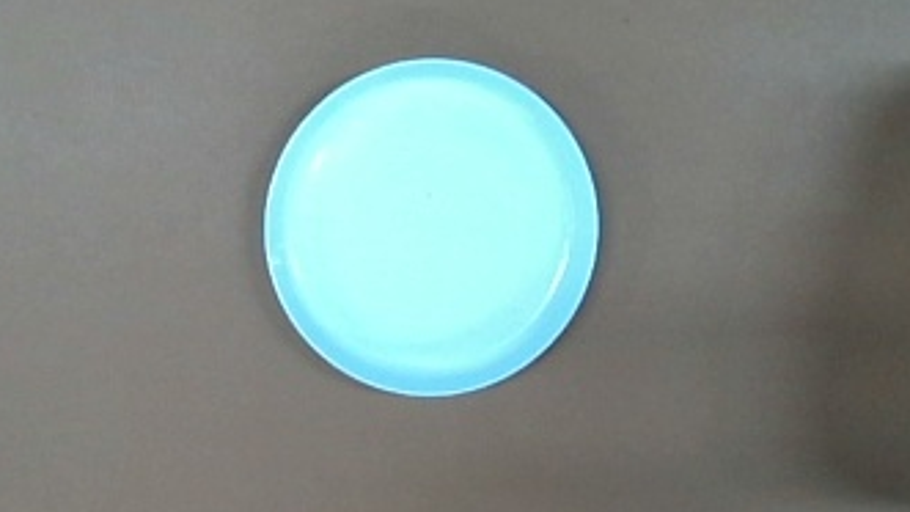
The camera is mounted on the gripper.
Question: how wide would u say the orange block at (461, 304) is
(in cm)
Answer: Not in view.

